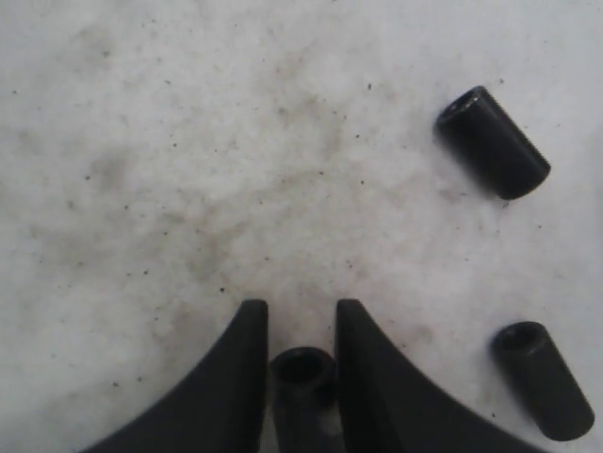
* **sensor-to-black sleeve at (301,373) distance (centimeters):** 12.0
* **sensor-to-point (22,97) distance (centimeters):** 12.5
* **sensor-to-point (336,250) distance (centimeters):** 14.4
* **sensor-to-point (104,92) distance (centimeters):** 13.0
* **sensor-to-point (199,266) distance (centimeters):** 13.5
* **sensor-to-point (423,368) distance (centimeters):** 15.0
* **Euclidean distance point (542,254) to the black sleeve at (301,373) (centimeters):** 9.4
